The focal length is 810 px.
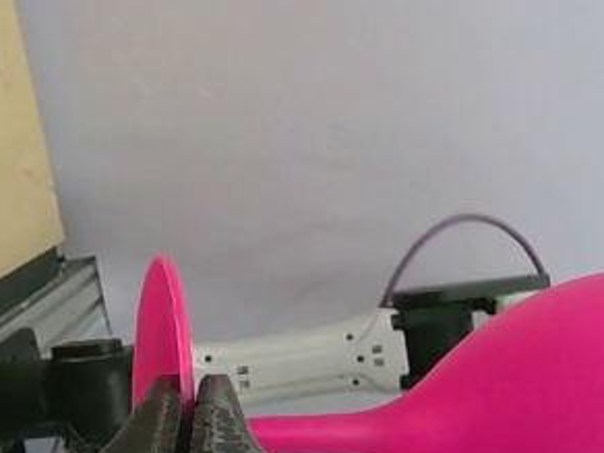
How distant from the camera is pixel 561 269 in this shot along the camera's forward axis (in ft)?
2.82

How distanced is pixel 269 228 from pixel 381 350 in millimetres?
286

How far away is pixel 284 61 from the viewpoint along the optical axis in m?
0.84

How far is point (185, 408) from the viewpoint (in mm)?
125

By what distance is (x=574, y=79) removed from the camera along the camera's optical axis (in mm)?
820

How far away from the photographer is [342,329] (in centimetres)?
62.3

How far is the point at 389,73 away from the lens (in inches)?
32.76

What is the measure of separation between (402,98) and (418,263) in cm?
17.4

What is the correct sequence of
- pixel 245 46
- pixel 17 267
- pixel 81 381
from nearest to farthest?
1. pixel 81 381
2. pixel 17 267
3. pixel 245 46

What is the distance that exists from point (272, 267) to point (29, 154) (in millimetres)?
283

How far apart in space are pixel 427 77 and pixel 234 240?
0.26 metres

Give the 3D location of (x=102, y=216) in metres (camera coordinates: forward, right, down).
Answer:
(0.882, -0.222, -0.011)

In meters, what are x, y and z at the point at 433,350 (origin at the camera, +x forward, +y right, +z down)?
(0.620, 0.099, 0.095)

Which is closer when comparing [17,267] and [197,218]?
[17,267]

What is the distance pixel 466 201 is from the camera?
85.3 centimetres

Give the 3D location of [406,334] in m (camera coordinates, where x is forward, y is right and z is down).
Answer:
(0.622, 0.079, 0.083)

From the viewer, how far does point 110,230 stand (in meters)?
0.89

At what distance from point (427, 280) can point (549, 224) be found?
13.7cm

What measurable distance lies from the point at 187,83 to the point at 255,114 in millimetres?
79

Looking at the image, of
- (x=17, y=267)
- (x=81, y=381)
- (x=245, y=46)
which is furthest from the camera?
(x=245, y=46)

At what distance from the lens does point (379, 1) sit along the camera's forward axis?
0.82 meters

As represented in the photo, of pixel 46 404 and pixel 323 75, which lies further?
pixel 323 75

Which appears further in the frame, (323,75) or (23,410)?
(323,75)
